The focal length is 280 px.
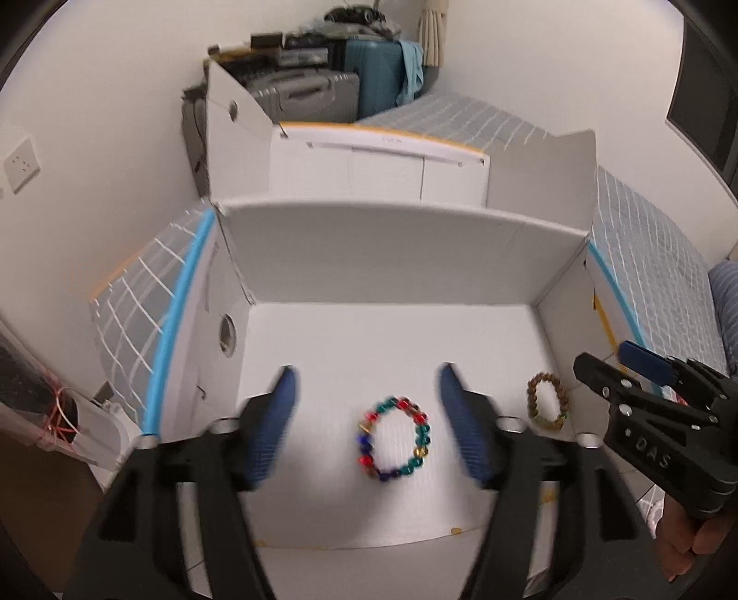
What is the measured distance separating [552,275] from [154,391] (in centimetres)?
34.9

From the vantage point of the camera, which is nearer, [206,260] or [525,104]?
[206,260]

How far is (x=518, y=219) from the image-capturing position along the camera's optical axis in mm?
202

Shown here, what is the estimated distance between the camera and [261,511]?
0.163 metres

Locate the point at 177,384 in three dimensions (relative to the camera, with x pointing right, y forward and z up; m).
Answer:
(-0.095, 0.115, -0.041)

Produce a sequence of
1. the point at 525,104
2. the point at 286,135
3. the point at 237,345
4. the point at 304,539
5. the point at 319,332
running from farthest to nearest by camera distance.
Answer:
the point at 525,104, the point at 286,135, the point at 319,332, the point at 237,345, the point at 304,539

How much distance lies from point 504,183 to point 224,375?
433 millimetres

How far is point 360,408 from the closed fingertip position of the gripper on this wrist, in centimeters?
10.6

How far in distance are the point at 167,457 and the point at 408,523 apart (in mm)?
188

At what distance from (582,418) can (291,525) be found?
28.6 cm

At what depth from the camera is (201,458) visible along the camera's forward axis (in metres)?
0.057

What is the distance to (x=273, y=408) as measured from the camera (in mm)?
85

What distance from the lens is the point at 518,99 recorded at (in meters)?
0.789

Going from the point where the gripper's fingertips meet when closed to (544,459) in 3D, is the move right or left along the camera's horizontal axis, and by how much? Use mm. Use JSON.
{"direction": "right", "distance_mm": 50}

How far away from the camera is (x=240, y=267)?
22.1 cm

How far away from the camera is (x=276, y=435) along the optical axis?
0.085 m

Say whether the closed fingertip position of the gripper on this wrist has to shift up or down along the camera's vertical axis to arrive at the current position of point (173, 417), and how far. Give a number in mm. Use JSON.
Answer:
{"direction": "down", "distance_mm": 20}

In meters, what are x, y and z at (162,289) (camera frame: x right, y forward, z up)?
(-0.229, 0.258, 0.016)

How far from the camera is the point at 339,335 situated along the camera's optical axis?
0.260 meters

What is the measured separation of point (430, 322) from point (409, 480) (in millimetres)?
152

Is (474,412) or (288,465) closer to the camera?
(474,412)

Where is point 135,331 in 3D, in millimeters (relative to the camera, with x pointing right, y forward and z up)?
(-250, 230, -30)

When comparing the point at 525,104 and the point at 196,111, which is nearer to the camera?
the point at 196,111

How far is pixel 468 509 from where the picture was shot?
0.176 m

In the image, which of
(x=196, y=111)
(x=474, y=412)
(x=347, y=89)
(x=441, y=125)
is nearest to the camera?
(x=474, y=412)

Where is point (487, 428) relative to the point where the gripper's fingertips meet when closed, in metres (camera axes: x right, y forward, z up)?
(0.036, -0.057, -0.002)

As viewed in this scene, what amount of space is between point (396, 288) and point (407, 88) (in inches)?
34.99
